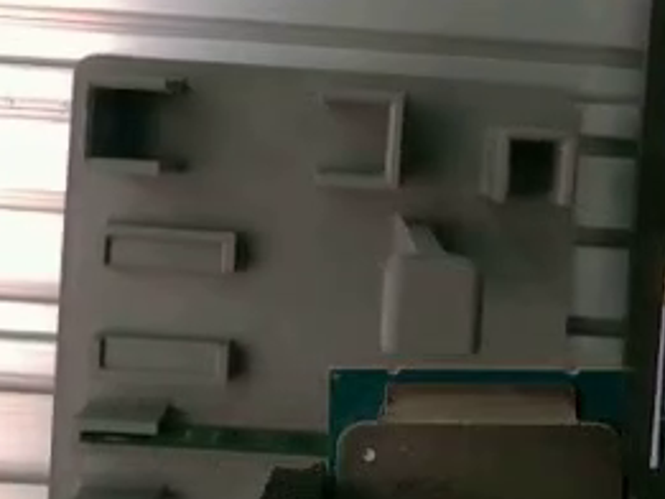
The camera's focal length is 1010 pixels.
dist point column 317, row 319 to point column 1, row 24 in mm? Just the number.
186

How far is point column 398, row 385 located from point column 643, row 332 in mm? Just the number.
300

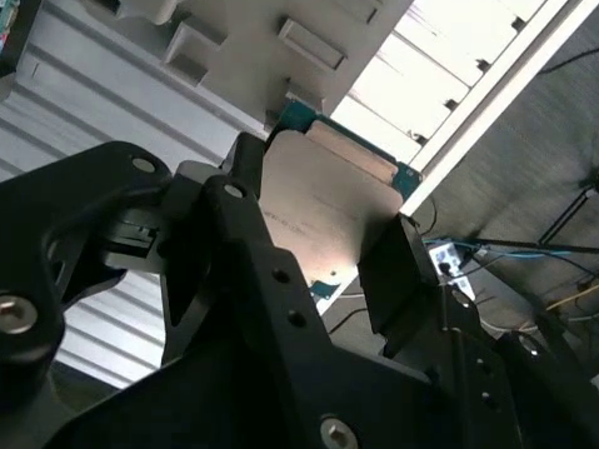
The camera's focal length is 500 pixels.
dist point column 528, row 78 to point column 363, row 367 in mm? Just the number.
405

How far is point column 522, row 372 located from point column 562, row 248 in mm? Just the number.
1310

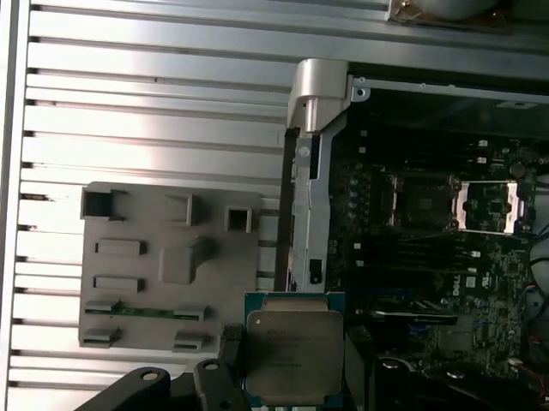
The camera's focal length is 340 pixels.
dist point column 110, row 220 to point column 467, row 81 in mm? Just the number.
488

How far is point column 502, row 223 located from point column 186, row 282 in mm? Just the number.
394

